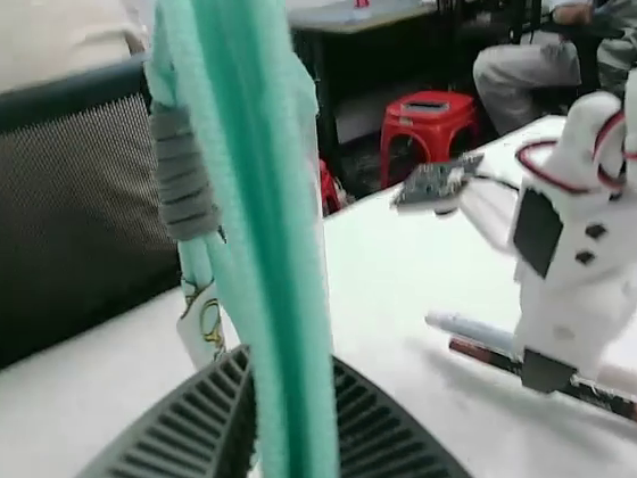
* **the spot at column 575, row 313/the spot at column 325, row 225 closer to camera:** The spot at column 575, row 313
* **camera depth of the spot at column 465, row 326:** 343 millimetres
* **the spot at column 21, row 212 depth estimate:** 508 millimetres
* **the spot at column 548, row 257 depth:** 230 millimetres
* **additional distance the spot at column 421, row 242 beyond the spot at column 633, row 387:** 192 millimetres
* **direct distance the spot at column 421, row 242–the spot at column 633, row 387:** 225 millimetres
